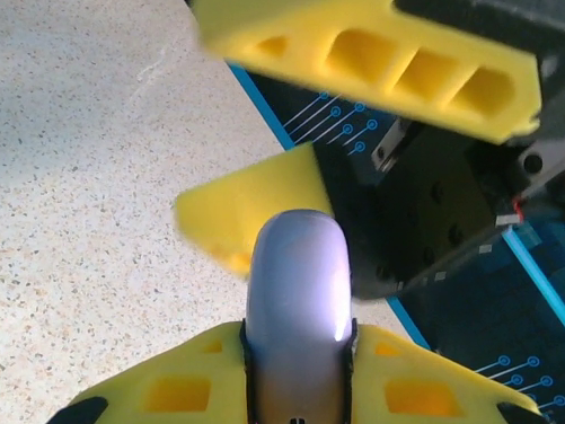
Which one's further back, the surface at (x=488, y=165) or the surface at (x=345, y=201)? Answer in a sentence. The surface at (x=345, y=201) is the farther one.
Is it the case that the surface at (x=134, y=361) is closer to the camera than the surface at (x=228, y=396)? no
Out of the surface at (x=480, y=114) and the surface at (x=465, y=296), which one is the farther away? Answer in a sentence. It would be the surface at (x=465, y=296).
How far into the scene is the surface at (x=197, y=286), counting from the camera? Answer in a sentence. I'd say 42.4 cm.
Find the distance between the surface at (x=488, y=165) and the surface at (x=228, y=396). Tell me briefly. Looks like 10.1 cm.
